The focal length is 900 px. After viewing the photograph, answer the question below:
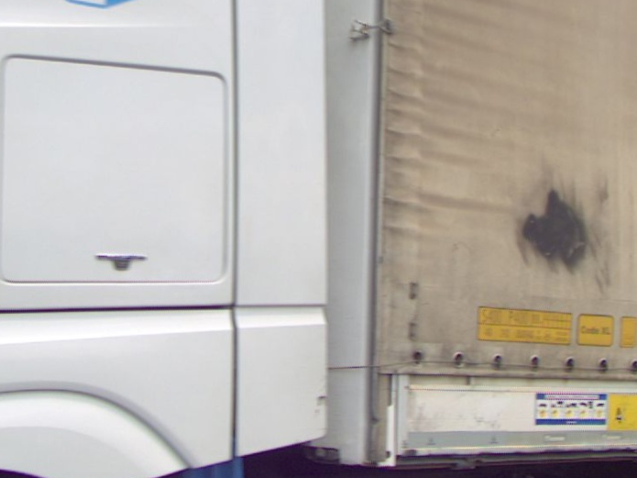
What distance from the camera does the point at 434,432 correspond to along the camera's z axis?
10.5 ft

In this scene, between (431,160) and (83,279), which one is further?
(431,160)

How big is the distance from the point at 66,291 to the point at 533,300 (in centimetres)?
194

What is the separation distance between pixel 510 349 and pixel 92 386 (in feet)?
5.74

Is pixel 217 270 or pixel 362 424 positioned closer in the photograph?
pixel 217 270

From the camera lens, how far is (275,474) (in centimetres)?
277

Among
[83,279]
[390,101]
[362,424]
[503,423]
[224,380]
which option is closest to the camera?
[83,279]

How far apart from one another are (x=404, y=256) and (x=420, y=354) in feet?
1.13

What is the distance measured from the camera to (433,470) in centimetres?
316

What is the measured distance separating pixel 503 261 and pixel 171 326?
1548 mm

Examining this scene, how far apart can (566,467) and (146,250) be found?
207 cm

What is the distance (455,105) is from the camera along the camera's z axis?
3.39 metres

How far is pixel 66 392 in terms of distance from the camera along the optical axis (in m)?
2.42

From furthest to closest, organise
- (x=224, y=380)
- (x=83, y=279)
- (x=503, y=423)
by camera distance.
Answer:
(x=503, y=423) → (x=224, y=380) → (x=83, y=279)

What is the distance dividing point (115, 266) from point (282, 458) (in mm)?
806

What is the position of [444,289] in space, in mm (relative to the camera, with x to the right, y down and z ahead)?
(432, 174, 3278)

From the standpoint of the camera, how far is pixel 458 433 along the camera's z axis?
325 cm

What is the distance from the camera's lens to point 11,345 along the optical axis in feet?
7.60

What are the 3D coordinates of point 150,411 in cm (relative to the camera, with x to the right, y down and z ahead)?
(-48, 47, 253)

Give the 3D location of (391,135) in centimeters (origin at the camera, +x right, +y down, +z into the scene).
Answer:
(24, -33, 320)

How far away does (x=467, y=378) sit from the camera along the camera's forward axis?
10.9 ft

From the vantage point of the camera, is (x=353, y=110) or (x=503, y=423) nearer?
(x=353, y=110)

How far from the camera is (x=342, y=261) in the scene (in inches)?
118
